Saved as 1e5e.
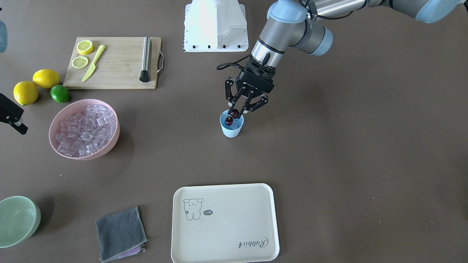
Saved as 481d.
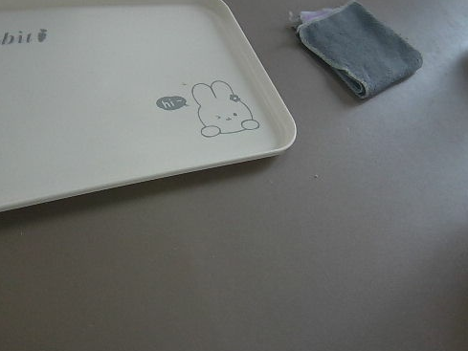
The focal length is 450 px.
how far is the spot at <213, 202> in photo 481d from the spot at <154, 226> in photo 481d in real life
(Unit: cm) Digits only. 5.4
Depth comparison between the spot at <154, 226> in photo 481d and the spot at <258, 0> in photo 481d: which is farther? spot at <258, 0> in photo 481d
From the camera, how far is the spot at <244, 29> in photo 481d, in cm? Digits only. 49.7
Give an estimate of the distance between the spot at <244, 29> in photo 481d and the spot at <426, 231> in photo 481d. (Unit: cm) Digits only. 28.3
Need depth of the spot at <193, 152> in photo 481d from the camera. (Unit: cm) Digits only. 38.1
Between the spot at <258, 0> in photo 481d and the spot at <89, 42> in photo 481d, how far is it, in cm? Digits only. 21.8
